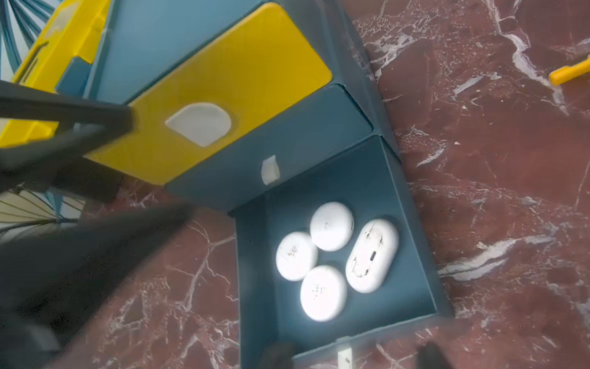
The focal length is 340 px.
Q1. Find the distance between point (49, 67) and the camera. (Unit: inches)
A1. 24.1 inches.

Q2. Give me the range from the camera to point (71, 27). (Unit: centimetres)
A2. 63.3 centimetres.

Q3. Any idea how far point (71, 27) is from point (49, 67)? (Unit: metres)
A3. 0.077 metres.

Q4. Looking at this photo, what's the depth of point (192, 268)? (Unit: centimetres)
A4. 50.0 centimetres.

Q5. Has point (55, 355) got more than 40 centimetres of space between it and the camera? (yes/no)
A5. No.

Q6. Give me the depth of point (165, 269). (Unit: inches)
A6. 21.0 inches.

